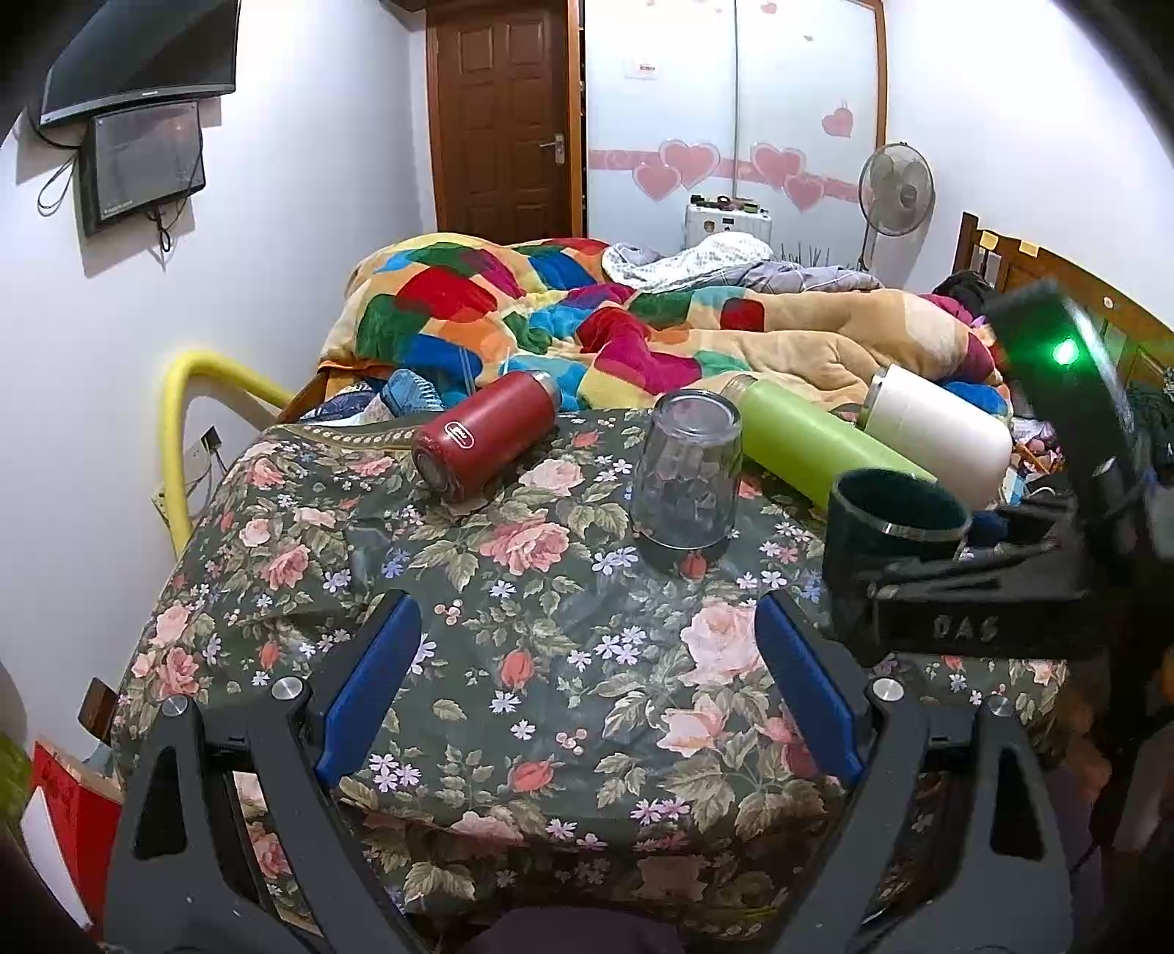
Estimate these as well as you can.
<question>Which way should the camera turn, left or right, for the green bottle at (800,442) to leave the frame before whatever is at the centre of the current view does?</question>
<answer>left</answer>
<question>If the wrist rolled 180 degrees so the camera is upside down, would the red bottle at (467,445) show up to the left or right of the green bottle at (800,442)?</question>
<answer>right</answer>
